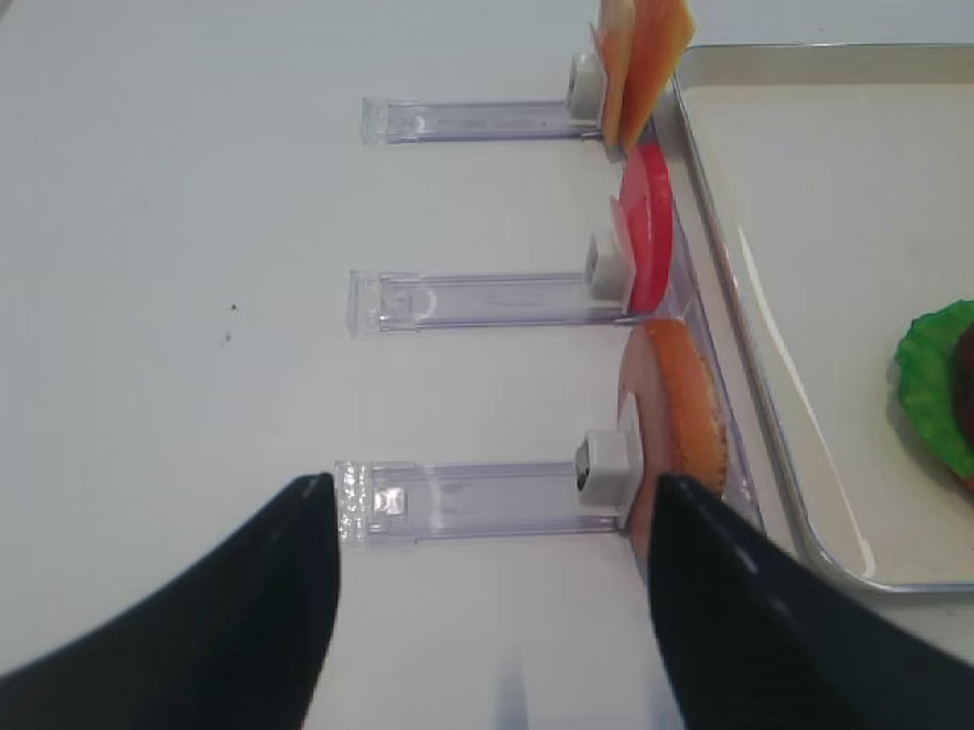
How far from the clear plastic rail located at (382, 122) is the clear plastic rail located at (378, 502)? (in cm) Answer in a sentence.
The 3D distance between the clear plastic rail located at (378, 502) and the clear plastic rail located at (382, 122) comes to 26.5cm.

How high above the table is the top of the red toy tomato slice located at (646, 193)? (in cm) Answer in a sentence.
Measured up from the table, the highest point of the red toy tomato slice located at (646, 193) is at 7.8cm.

